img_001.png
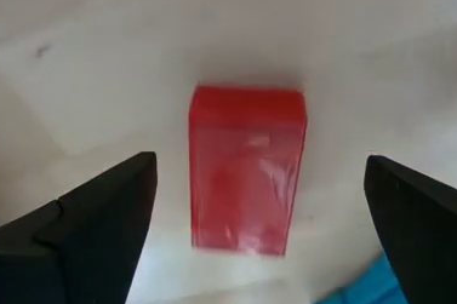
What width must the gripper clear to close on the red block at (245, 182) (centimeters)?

3.3 centimetres

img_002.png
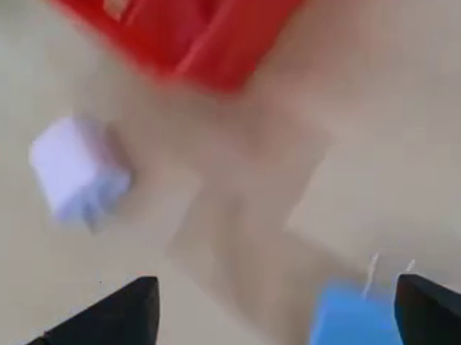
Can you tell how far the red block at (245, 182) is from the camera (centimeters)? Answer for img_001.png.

12.0 centimetres

